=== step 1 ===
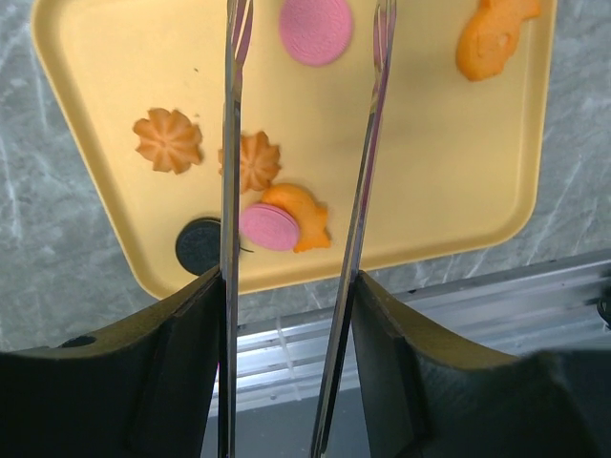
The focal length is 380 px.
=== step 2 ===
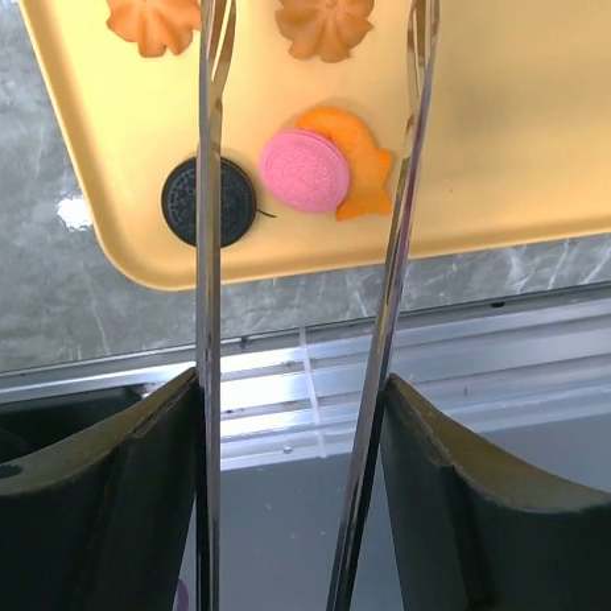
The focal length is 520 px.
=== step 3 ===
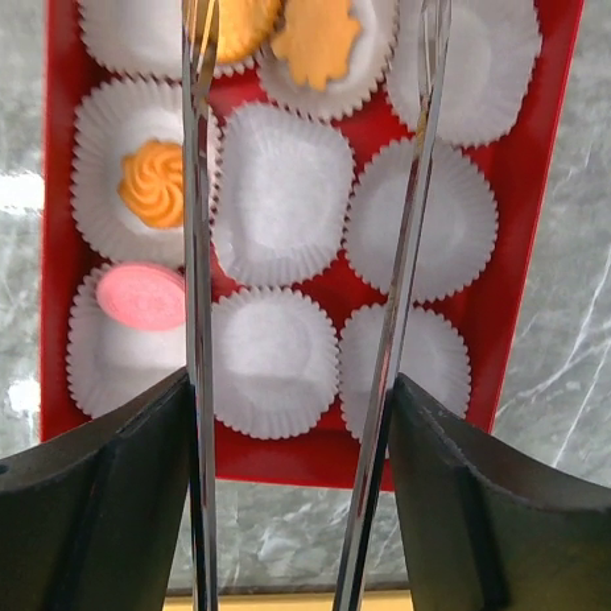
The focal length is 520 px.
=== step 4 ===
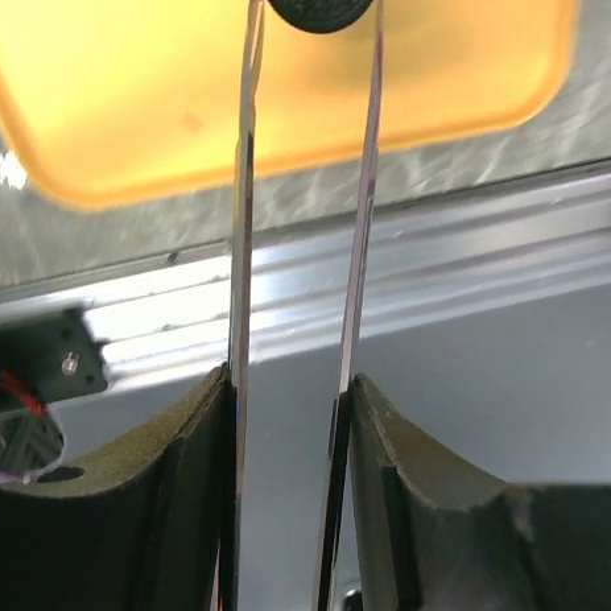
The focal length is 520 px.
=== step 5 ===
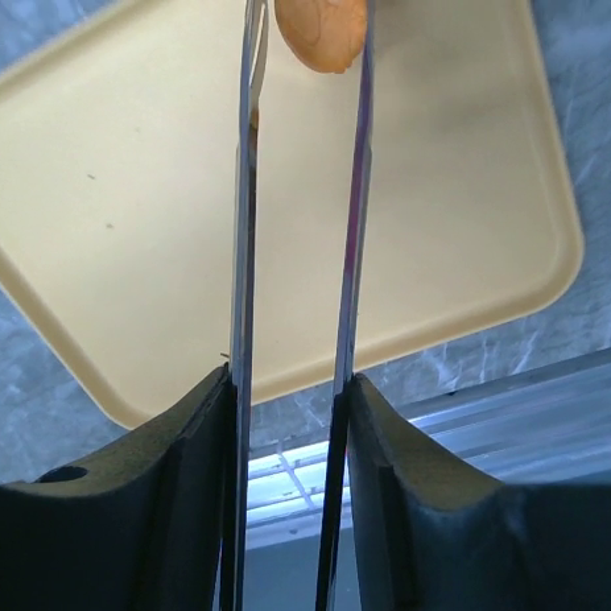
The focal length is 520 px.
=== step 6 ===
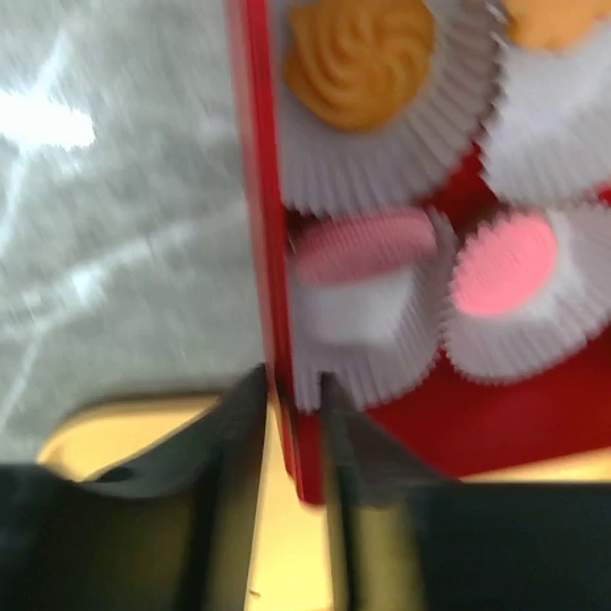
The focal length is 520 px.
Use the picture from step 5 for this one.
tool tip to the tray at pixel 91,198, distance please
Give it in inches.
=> 7.6 in.
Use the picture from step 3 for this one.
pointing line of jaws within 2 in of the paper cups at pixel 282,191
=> Yes.
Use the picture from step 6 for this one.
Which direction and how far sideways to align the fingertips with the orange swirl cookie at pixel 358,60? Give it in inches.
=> 0.7 in to the right.
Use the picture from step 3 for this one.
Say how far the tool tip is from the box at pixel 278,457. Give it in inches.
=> 4.5 in.
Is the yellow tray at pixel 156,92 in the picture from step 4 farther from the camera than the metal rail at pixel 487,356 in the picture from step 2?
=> No.
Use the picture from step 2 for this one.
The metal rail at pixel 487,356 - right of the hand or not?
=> Yes.
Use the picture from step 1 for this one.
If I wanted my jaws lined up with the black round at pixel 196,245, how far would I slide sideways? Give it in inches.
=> 2.9 in to the left.
